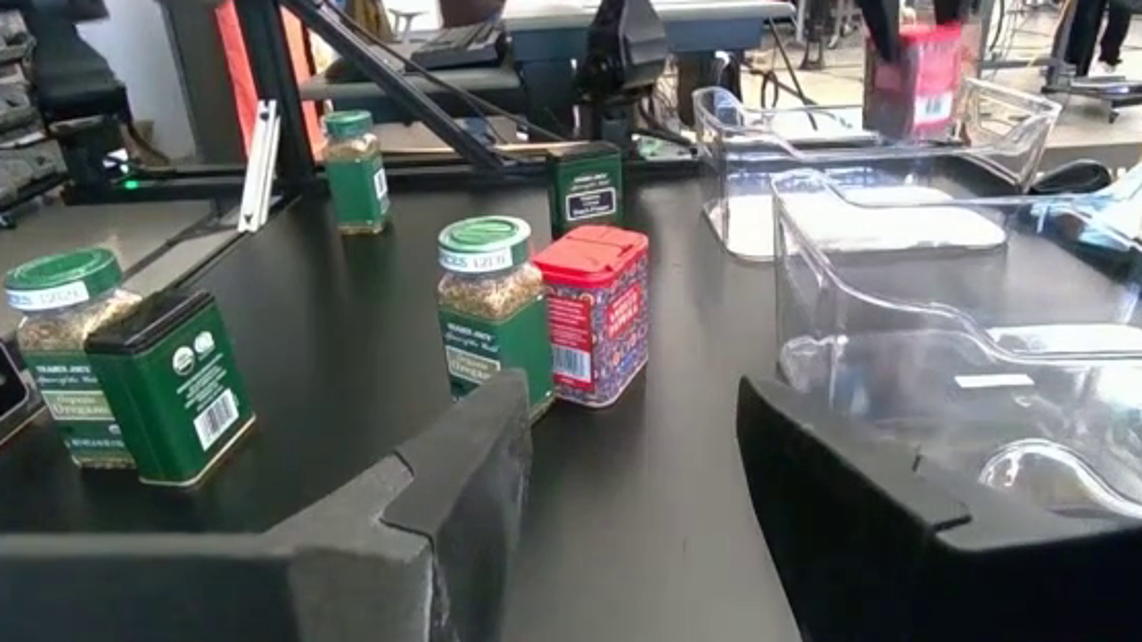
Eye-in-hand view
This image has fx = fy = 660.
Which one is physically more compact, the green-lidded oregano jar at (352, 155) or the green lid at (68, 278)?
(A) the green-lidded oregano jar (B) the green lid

B

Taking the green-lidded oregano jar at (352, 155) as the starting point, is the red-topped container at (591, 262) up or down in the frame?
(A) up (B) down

B

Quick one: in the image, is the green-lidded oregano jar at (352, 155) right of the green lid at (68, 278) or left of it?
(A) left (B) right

B

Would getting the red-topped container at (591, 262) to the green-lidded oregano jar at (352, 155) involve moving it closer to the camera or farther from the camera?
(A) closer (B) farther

B

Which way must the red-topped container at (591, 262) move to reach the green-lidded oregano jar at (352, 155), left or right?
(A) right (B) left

B

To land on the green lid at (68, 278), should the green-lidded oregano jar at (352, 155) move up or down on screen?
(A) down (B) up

A

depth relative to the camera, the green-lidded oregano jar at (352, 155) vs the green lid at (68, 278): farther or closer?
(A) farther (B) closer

A

